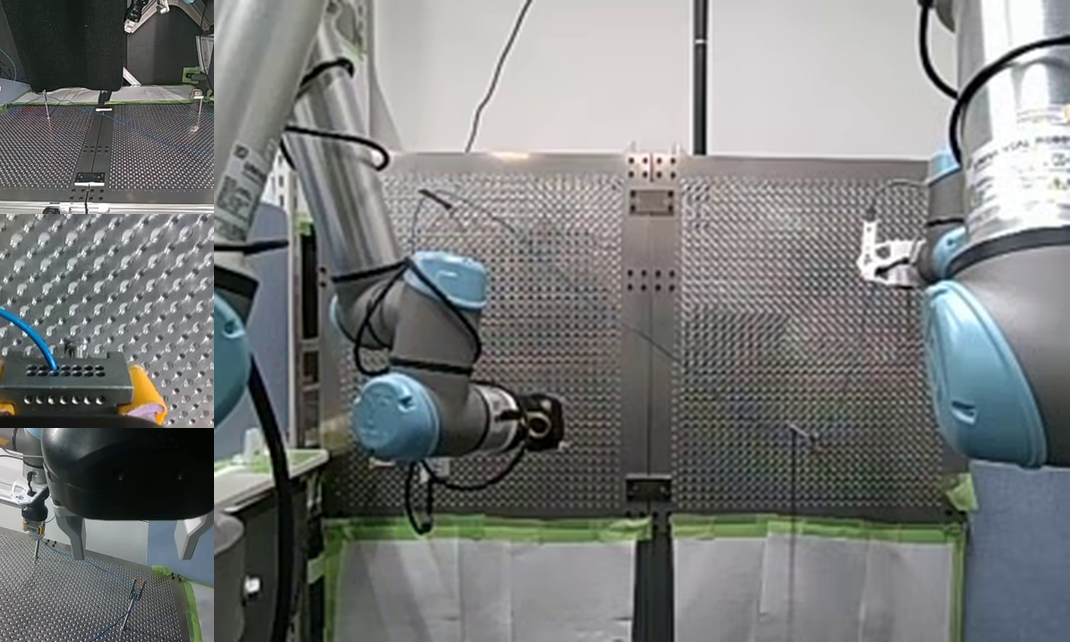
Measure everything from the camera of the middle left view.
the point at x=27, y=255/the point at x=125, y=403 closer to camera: point at x=125, y=403
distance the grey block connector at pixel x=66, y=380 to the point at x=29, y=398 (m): 0.013
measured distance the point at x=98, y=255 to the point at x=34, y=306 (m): 0.065
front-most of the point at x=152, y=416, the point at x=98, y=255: point at x=152, y=416
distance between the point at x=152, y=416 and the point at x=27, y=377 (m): 0.041
